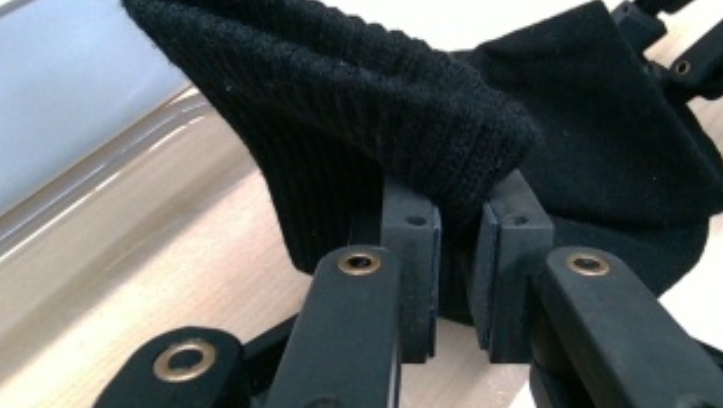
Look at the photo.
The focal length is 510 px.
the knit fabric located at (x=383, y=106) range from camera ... 8.6 centimetres.
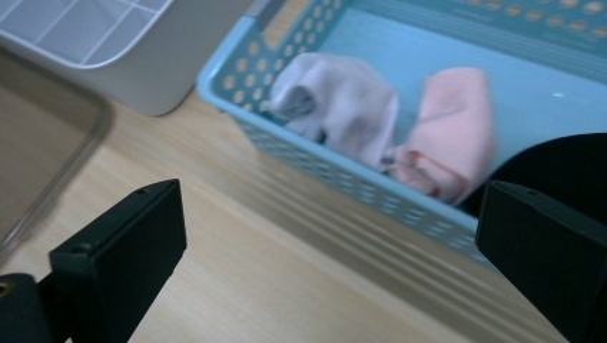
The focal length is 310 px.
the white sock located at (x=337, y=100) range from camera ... 18.2 centimetres.
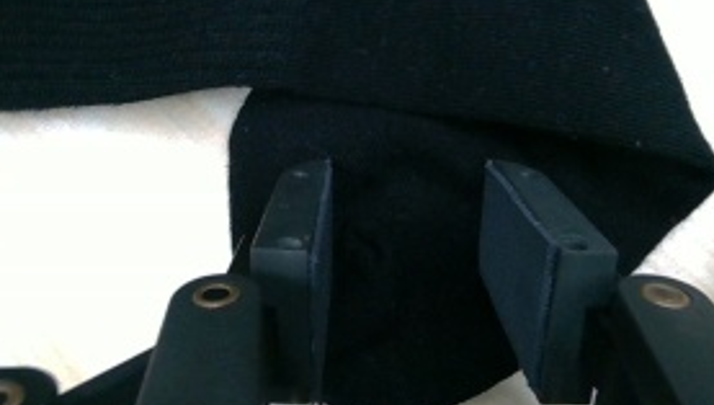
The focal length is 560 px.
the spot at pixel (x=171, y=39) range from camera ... 9.8 centimetres.
